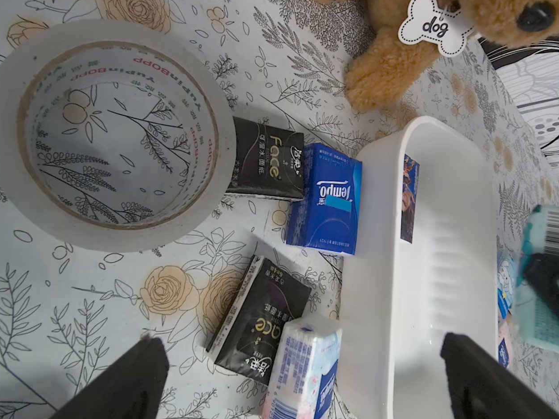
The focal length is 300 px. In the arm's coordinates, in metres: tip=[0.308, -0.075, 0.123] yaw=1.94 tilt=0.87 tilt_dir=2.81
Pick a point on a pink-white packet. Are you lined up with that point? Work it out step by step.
Pink-white packet: at (304, 376)
Where the gripper would land if it went straight down: (184, 291)
Offset right in the picture ~ 0.056 m
Offset up in the picture ~ -0.043 m
Picture right, in the arm's axes = (cos(yaw), sin(yaw)) = (cos(1.94), sin(1.94)) = (-0.361, 0.933)
Picture up, in the arm's axes = (-sin(yaw), cos(yaw)) = (-0.933, -0.361)
Move = offset right * picture right + offset up * picture up = 0.056 * (-0.361, 0.933) + (-0.043) * (-0.933, -0.361) = (0.020, 0.068) m
Target = tip + move = (0.308, -0.075) + (0.020, 0.068) = (0.328, -0.007) m
Length of the move = sqrt(0.020**2 + 0.068**2) = 0.071 m
Lined up (within 0.02 m)? 0.071 >= 0.02, so no
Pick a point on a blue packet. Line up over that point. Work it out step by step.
Blue packet: at (327, 199)
Where the gripper would land if it went straight down: (184, 291)
Offset right in the picture ~ 0.091 m
Offset up in the picture ~ 0.056 m
Picture right, in the arm's axes = (cos(yaw), sin(yaw)) = (cos(1.94), sin(1.94)) = (-0.361, 0.933)
Picture up, in the arm's axes = (-sin(yaw), cos(yaw)) = (-0.933, -0.361)
Move = offset right * picture right + offset up * picture up = 0.091 * (-0.361, 0.933) + 0.056 * (-0.933, -0.361) = (-0.085, 0.065) m
Target = tip + move = (0.308, -0.075) + (-0.085, 0.065) = (0.223, -0.010) m
Length of the move = sqrt((-0.085)**2 + 0.065**2) = 0.107 m
Lined up to begin with (within 0.02 m)? 0.107 >= 0.02, so no
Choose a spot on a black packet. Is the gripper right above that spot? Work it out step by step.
Black packet: at (258, 317)
Where the gripper would land if it went straight down: (184, 291)
Offset right in the picture ~ 0.039 m
Offset up in the picture ~ -0.015 m
Picture right, in the arm's axes = (cos(yaw), sin(yaw)) = (cos(1.94), sin(1.94)) = (-0.361, 0.933)
Picture up, in the arm's axes = (-sin(yaw), cos(yaw)) = (-0.933, -0.361)
Move = offset right * picture right + offset up * picture up = 0.039 * (-0.361, 0.933) + (-0.015) * (-0.933, -0.361) = (0.000, 0.042) m
Target = tip + move = (0.308, -0.075) + (0.000, 0.042) = (0.308, -0.033) m
Length of the move = sqrt(0.000**2 + 0.042**2) = 0.042 m
Lined up (within 0.02 m)? 0.042 >= 0.02, so no
